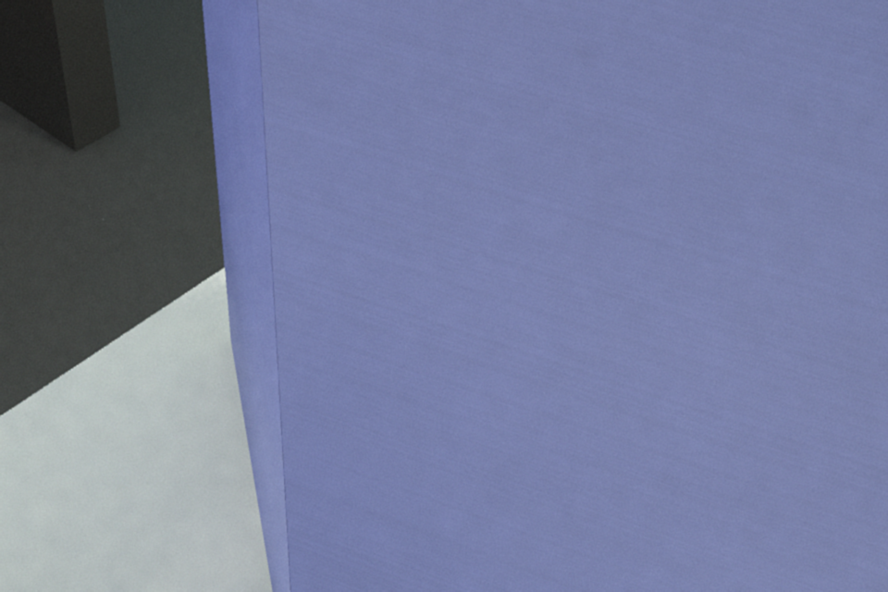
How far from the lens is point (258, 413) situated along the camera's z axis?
0.72 metres

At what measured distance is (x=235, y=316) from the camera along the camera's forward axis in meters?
0.82

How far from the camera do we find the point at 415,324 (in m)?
0.50

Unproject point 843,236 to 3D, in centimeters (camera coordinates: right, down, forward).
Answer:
(9.9, -1.5, 41.5)

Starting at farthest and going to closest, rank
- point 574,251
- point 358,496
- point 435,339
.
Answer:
point 358,496 > point 435,339 > point 574,251

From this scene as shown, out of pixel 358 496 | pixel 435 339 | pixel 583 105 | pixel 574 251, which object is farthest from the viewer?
pixel 358 496

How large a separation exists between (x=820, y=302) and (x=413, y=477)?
0.17 meters

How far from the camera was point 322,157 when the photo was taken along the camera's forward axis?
1.550ft

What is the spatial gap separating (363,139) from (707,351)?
0.365 feet

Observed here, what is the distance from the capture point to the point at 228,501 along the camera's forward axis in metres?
0.83

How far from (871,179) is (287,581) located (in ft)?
1.11

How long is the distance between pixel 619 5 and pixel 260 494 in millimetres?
445

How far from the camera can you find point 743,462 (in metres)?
0.48

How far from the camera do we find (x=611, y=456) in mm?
503

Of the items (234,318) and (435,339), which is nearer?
(435,339)

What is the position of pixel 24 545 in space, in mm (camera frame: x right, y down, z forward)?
(-203, 121, 807)

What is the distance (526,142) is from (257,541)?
423mm

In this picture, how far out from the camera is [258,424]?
2.390ft

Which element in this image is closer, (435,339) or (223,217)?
(435,339)

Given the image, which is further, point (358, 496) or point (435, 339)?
point (358, 496)

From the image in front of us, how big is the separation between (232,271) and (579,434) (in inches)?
12.88

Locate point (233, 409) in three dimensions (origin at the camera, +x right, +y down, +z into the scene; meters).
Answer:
(-0.111, 0.060, 0.876)

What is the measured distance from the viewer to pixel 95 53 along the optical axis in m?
2.05
